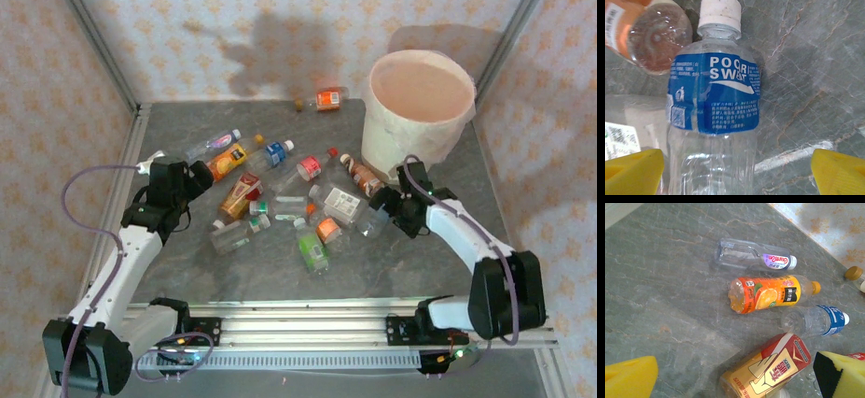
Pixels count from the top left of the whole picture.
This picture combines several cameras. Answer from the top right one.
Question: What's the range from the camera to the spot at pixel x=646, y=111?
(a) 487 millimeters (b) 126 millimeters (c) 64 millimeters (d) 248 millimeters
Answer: b

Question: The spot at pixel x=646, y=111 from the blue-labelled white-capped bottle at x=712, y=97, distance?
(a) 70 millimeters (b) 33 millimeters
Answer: a

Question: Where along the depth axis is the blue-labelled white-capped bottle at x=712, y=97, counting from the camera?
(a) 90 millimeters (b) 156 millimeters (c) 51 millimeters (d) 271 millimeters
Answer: a

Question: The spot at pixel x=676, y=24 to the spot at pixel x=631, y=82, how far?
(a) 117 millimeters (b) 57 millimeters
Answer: a

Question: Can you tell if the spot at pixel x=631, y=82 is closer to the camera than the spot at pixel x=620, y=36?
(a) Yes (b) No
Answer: b

